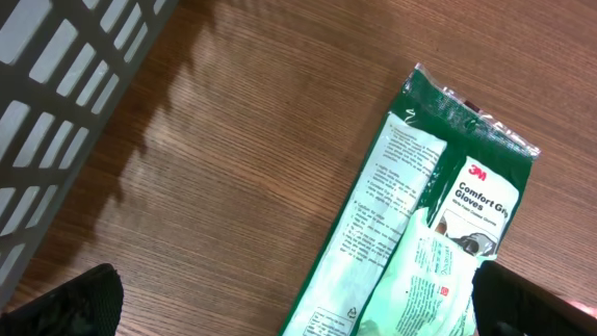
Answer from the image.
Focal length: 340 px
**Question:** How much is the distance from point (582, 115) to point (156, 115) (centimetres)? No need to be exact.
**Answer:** Straight line: 37cm.

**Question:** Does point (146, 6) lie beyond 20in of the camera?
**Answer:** no

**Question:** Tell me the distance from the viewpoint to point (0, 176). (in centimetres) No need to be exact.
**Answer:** Roughly 14cm from the viewpoint.

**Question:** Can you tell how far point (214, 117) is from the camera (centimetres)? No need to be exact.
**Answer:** Estimated at 26cm.

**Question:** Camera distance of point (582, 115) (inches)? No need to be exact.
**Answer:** That's 12in.

